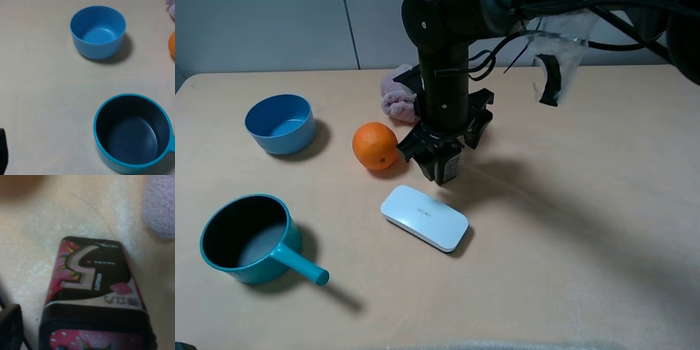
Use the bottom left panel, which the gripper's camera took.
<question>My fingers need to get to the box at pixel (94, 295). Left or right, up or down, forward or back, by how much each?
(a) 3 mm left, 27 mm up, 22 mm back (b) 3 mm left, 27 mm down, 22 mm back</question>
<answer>(a)</answer>
